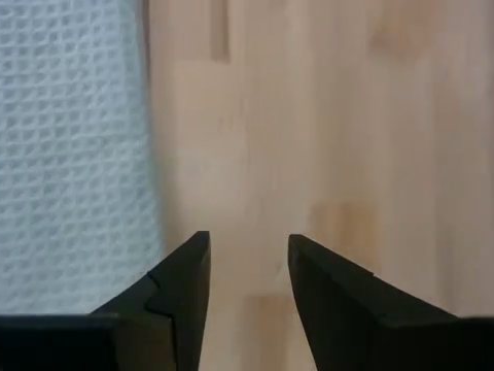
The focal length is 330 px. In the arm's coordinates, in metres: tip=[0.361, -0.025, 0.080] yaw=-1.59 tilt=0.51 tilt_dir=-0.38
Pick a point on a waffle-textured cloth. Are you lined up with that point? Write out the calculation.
Waffle-textured cloth: at (10, 155)
Going straight down, the gripper lands at: (214, 242)
Error right in the picture ≈ -0.099 m
Error up in the picture ≈ 0.042 m
Picture right, in the arm's axes = (cos(yaw), sin(yaw)) = (cos(-1.59), sin(-1.59)) = (-0.019, -1.000)
Picture up, in the arm's axes = (-sin(yaw), cos(yaw)) = (1.000, -0.019)
Move = error right × picture right + error up × picture up = -0.099 × (-0.019, -1.000) + 0.042 × (1.000, -0.019) = (0.044, 0.098) m
Target = tip + move = (0.361, -0.025) + (0.044, 0.098) = (0.405, 0.073) m
Length of the move = √(0.044² + 0.098²) = 0.107 m
Lined up (within 0.02 m)? 0.107 ≥ 0.02, so no
